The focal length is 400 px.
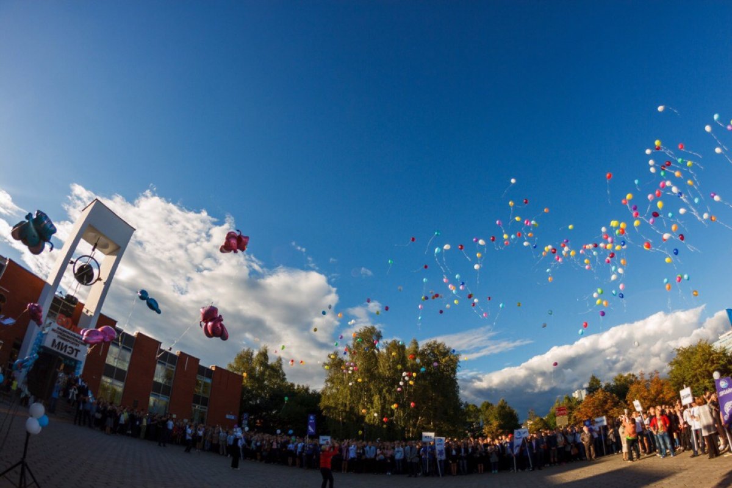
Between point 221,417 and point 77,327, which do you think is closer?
point 77,327

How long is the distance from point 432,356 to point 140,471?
3092cm

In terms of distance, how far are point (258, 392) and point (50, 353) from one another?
1266 inches

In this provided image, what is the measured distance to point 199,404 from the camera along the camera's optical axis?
131ft

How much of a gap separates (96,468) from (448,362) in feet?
106

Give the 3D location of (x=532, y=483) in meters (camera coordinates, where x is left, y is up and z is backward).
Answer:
(-5.41, -7.81, -13.09)

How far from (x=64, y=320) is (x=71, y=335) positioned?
153 cm

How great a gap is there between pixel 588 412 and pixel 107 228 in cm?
6566

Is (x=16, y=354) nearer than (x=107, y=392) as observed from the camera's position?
Yes

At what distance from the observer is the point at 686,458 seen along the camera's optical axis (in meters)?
12.5

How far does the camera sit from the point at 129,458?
44.9 ft

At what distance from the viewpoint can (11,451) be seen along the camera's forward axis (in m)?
9.77

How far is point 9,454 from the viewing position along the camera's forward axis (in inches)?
370

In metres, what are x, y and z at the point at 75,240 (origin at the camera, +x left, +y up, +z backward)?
(18.09, 0.19, -25.06)

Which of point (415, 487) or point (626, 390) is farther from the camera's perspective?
point (626, 390)

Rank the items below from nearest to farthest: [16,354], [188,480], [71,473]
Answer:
1. [71,473]
2. [188,480]
3. [16,354]

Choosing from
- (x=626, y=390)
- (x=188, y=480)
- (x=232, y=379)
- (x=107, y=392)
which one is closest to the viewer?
(x=188, y=480)

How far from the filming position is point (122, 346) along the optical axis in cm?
3275

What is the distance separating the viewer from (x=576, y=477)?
1278 cm

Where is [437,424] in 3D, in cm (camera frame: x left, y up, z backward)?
(-659, -1679, -3725)

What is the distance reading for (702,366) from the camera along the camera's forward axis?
3544 cm

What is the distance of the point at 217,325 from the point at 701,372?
41.4 metres

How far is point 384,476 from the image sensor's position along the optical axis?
19.5 m
